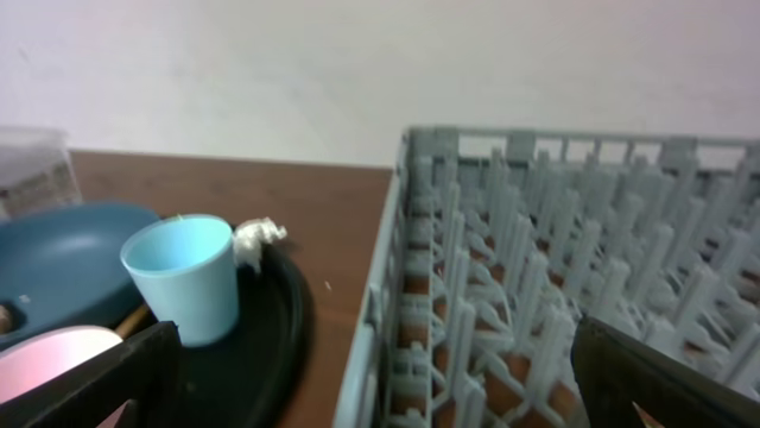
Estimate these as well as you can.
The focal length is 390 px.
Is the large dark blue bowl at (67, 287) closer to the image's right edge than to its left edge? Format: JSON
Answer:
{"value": "no"}
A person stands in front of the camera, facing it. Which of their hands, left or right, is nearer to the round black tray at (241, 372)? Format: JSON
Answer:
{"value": "right"}
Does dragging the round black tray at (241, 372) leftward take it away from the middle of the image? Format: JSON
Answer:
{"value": "yes"}
